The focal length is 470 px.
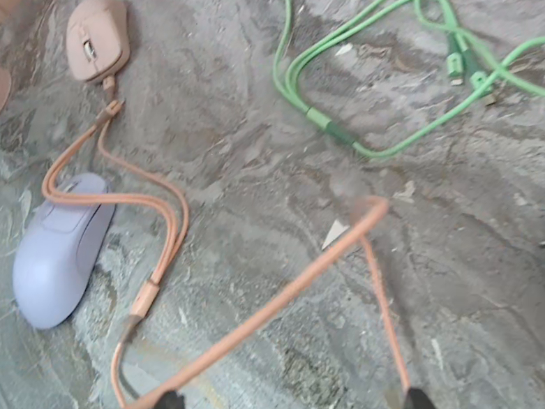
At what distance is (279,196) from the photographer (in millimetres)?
317

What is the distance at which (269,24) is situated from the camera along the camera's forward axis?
0.383 metres

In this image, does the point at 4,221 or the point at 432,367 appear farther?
the point at 4,221

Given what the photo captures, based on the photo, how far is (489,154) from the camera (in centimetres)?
26.2

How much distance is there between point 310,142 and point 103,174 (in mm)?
189

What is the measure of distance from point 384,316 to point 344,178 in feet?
0.278

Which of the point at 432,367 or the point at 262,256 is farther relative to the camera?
the point at 262,256

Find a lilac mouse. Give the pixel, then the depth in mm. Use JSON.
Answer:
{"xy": [63, 246], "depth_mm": 347}

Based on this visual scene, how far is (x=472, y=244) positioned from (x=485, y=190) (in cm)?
3.0

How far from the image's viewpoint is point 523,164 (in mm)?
251

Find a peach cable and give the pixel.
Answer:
(282, 297)

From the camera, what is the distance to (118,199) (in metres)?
0.367

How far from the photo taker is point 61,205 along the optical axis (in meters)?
0.363

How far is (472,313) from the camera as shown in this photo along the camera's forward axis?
24.0 centimetres

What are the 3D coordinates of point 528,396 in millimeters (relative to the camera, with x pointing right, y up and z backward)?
(117, -80, -218)

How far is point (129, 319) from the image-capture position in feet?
1.088

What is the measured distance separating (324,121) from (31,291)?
23.5cm

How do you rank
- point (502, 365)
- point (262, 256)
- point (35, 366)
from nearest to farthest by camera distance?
point (502, 365), point (262, 256), point (35, 366)

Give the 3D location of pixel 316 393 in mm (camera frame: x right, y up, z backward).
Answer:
(24, -93, -263)
